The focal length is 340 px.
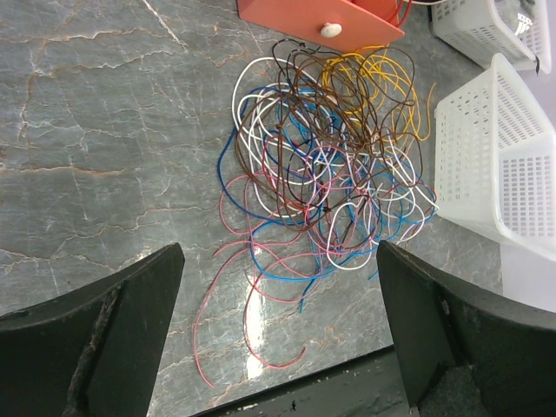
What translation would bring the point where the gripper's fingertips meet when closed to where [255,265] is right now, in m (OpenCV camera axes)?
(-0.023, 0.032, 0.157)

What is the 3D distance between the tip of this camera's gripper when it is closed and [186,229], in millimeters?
140

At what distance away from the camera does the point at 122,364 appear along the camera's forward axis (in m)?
0.095

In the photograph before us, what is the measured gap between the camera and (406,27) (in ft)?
1.713

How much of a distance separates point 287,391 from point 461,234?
432 mm

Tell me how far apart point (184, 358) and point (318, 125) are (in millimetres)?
257

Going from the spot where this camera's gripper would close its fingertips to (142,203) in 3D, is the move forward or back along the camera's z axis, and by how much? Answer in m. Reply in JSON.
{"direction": "forward", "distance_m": 0.098}

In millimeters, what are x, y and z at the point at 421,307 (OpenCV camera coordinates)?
(42, 30, 102)

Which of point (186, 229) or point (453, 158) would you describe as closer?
point (186, 229)

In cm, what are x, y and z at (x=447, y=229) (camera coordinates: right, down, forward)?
(27.2, 3.3, 55.9)

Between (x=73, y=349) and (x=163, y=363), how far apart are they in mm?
199

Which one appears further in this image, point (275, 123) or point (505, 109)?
point (505, 109)

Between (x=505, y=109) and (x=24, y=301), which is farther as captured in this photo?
(x=505, y=109)

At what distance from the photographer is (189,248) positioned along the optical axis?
26.8 cm

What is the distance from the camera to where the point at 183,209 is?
26.7cm

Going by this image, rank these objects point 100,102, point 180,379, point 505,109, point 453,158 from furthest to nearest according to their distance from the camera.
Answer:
point 505,109 > point 453,158 > point 180,379 > point 100,102

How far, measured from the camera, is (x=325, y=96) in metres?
0.345

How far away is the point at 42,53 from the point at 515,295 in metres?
0.869

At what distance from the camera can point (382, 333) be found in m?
0.422

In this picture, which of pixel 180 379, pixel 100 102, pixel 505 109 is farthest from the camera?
pixel 505 109

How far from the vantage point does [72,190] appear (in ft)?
0.719

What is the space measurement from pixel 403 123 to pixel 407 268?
1.395 feet

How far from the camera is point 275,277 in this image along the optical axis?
29.9 centimetres

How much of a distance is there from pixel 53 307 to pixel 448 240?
58.1 cm

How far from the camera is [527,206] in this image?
673 millimetres

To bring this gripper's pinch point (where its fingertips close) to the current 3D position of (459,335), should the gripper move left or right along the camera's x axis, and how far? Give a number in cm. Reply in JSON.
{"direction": "right", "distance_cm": 4.4}

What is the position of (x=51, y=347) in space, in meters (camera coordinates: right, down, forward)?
(-0.045, 0.027, 0.066)
